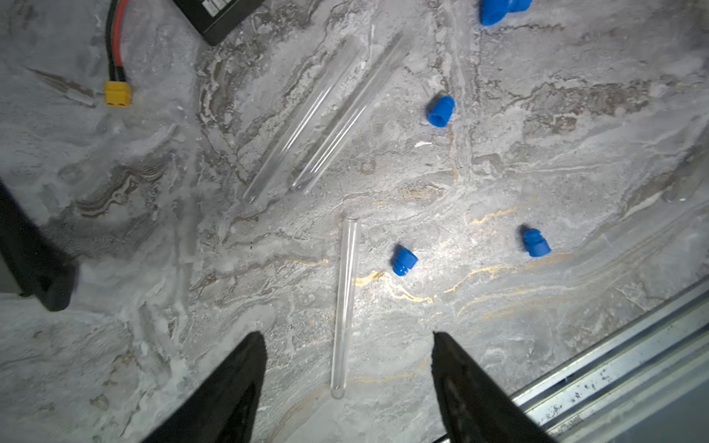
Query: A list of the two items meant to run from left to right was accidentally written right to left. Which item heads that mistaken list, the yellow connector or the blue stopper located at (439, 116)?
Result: the blue stopper
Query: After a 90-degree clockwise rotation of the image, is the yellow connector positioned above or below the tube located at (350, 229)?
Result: above
